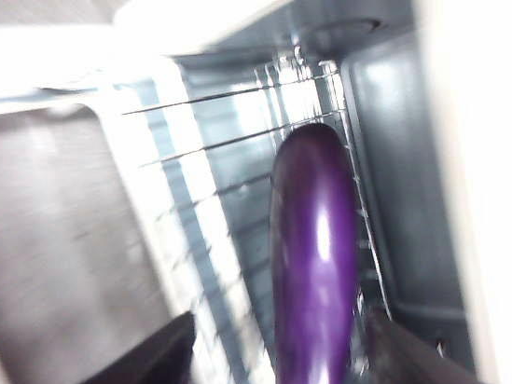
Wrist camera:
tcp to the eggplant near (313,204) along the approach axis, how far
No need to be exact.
approximately 7 cm

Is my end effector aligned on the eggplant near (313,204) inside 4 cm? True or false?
true

